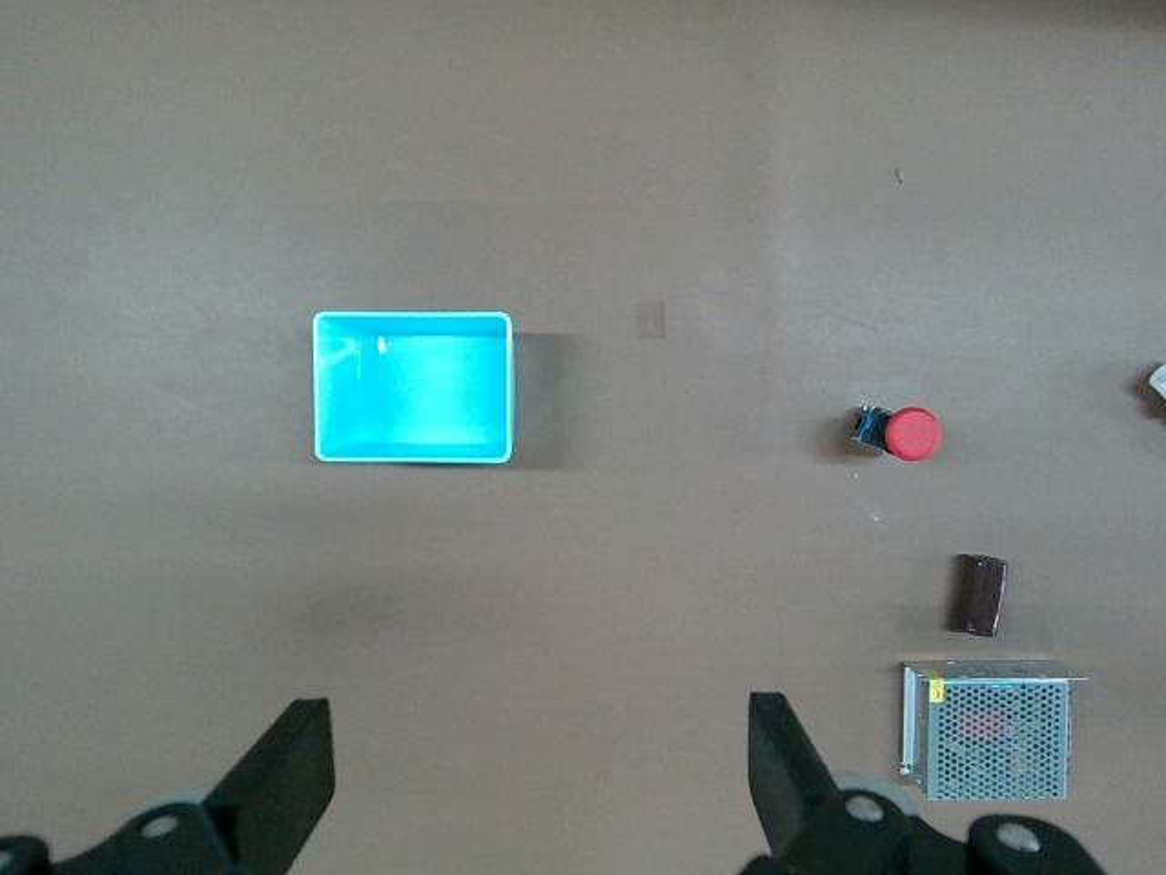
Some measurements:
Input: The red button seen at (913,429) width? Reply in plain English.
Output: The red button seen at (913,429) has a width of 4.0 centimeters.
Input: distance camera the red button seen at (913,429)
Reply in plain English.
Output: The red button seen at (913,429) appears at a camera distance of 49.8 centimeters.
